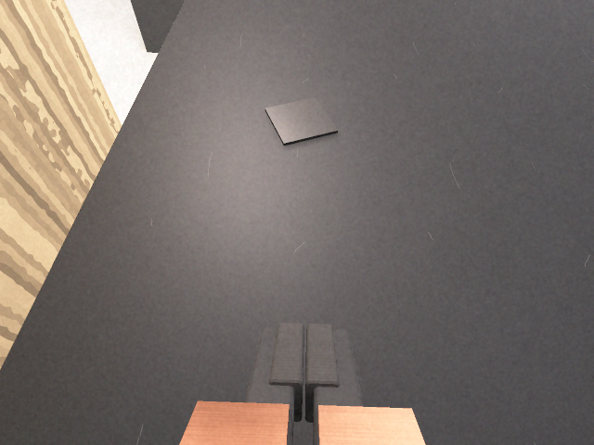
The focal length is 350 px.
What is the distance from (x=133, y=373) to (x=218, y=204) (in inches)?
5.47

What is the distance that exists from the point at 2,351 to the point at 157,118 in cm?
57.6

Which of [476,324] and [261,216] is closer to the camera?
[476,324]

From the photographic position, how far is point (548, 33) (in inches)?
19.33

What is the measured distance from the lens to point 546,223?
11.68 inches

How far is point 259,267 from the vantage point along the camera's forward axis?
264mm

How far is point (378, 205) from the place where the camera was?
0.302 m

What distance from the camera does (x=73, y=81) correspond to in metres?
0.788

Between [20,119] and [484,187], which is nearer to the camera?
[484,187]

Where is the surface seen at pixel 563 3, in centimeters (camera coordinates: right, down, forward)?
(41.7, -34.3, 55.1)

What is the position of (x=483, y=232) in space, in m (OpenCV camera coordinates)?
(0.153, 0.008, 0.289)

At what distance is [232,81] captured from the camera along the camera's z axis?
0.401 meters

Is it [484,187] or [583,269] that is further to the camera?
[484,187]

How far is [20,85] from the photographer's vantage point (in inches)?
25.21

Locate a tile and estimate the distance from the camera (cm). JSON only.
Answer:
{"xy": [300, 120], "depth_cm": 35.9}

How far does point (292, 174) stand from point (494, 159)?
0.196m

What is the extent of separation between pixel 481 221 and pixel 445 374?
135mm

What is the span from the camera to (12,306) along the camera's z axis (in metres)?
0.646
